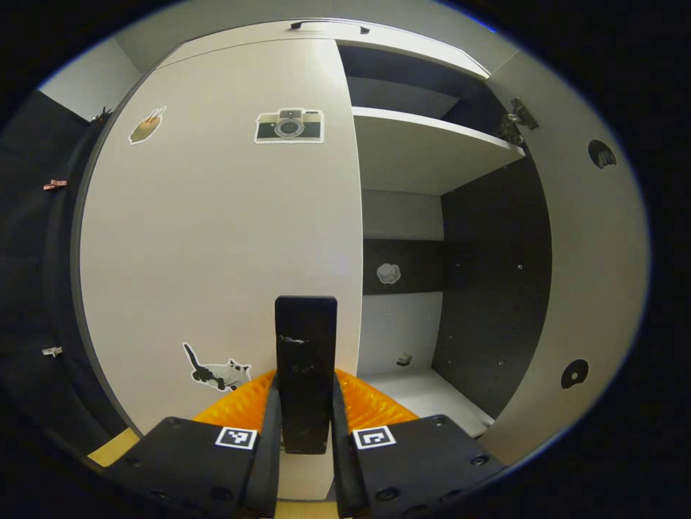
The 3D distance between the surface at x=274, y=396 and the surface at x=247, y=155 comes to 17.7cm.
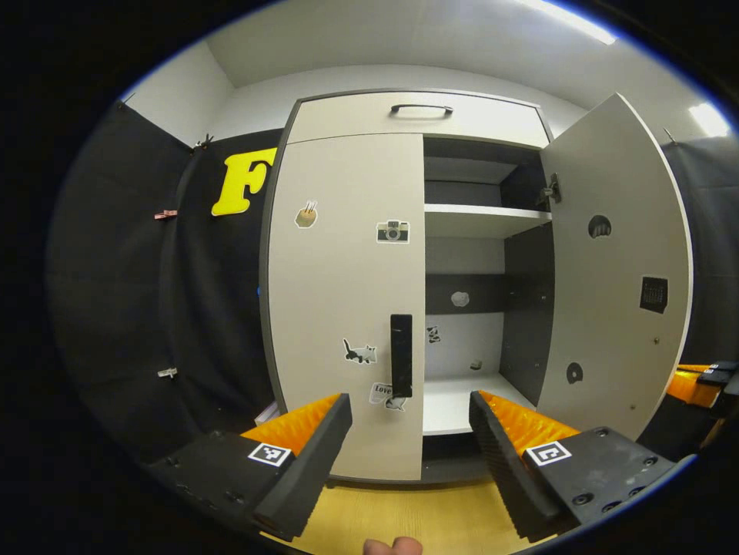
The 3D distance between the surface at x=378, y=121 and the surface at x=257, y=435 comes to 51.3cm.
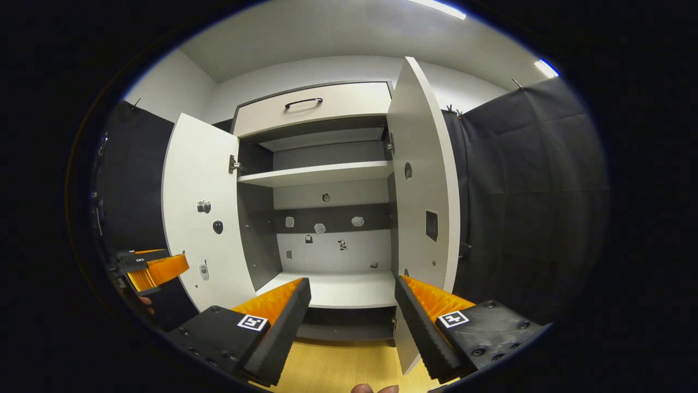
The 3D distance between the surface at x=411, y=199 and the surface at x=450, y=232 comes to 14.3cm.
